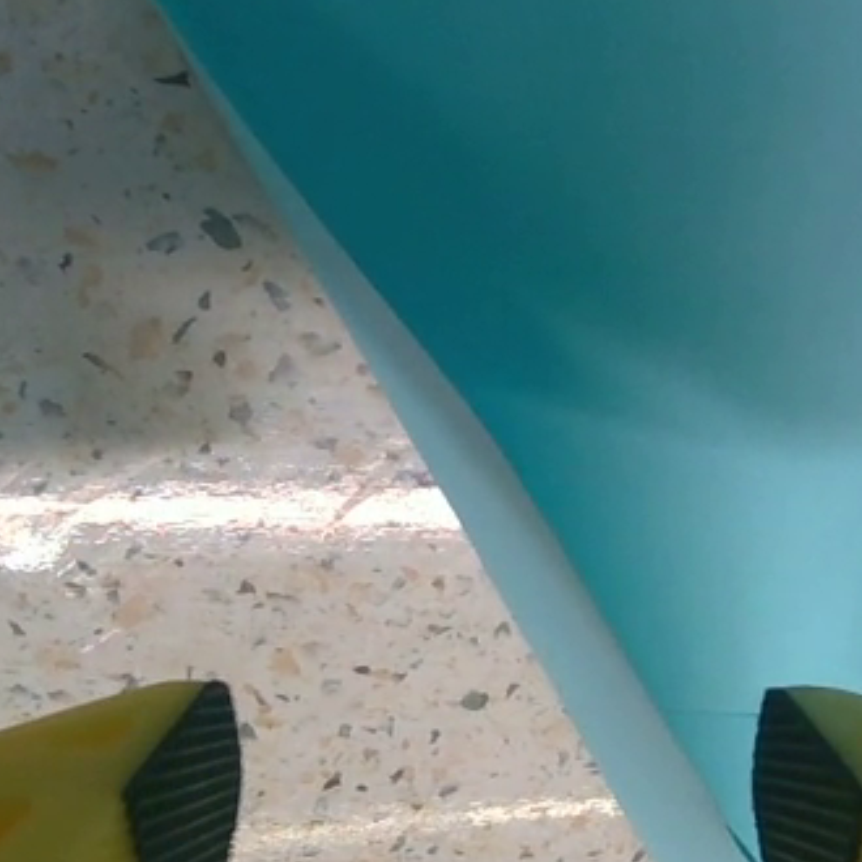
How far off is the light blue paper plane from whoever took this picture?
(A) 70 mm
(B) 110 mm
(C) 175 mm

B

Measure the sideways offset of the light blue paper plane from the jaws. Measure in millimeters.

15 mm right

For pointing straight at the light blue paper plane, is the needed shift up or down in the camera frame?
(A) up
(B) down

A

